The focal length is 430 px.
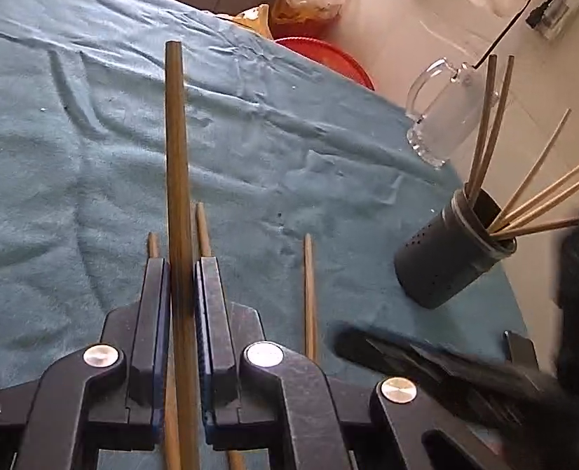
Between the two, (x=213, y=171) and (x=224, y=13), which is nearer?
(x=213, y=171)

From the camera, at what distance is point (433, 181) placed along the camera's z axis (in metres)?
0.606

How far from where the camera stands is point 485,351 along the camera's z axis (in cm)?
43.4

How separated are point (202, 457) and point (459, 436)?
17.9cm

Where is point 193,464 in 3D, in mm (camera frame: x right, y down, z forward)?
(-25, 74, 121)

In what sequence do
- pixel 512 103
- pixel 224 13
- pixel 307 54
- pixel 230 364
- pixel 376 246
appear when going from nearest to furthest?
pixel 230 364, pixel 376 246, pixel 512 103, pixel 307 54, pixel 224 13

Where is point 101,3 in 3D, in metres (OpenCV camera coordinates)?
(-0.208, -0.265, 0.407)

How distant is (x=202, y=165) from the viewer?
1.127 ft

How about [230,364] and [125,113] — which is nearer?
[230,364]

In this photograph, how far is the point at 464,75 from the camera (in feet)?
1.880

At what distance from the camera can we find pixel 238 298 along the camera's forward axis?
28.7 centimetres

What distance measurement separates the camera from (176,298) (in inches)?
4.70

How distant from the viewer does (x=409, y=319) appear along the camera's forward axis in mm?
387

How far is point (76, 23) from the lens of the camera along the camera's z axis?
359mm

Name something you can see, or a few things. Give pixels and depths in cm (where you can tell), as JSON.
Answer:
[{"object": "long wooden chopstick", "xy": [176, 141]}, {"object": "red basin", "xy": [327, 57]}, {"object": "clear glass mug", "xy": [439, 113]}, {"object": "dark perforated holder", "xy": [449, 260], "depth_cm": 37.4}]

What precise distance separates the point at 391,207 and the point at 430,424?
1.406ft

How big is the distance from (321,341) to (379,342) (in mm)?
105

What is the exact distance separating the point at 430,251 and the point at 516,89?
1.766 ft
